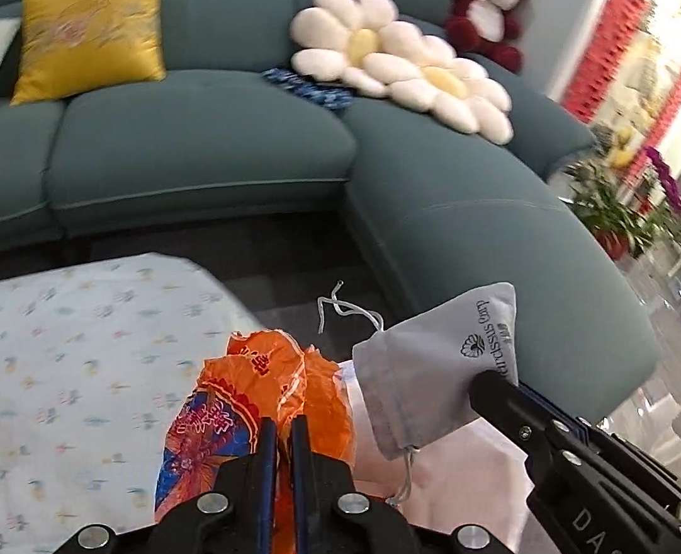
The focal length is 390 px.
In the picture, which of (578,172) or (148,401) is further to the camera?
(578,172)

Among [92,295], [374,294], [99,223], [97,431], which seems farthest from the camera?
[374,294]

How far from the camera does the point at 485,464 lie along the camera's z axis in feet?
1.23

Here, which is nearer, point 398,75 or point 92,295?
point 92,295

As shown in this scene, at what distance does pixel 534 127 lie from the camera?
1.22 meters

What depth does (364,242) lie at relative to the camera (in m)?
0.90

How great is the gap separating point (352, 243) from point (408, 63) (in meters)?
0.66

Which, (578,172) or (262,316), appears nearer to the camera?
(262,316)

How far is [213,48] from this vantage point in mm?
1010

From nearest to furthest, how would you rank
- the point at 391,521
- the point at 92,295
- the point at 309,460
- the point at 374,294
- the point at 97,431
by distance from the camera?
the point at 391,521
the point at 309,460
the point at 97,431
the point at 92,295
the point at 374,294

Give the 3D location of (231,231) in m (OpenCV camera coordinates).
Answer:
(-0.321, -0.140, 1.126)

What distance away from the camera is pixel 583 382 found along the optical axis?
1.926 ft

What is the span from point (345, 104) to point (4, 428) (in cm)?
106.2

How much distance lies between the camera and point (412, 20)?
1307 mm

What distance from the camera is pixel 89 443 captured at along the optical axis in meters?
0.26

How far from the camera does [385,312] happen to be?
108.5cm

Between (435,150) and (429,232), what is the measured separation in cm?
32.3

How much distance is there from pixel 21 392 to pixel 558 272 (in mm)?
919

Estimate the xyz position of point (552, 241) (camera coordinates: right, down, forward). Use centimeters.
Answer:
(50.1, -9.7, 81.7)

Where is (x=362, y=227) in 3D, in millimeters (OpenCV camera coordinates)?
(52, -113, 874)

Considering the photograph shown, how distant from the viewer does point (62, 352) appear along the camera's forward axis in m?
0.31

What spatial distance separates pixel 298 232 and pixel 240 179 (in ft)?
1.39

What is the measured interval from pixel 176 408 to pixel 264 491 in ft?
0.94
